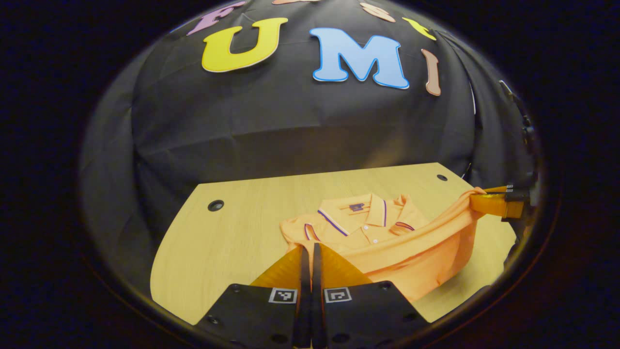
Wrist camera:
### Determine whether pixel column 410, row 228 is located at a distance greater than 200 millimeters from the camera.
Yes.

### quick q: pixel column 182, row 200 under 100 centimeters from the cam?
Yes.

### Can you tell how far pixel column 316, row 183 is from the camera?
49.6 centimeters.

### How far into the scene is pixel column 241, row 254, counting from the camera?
26.0 centimeters.

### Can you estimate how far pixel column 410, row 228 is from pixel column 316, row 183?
31.7 centimeters.

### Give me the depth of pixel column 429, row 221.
30.6 centimeters.

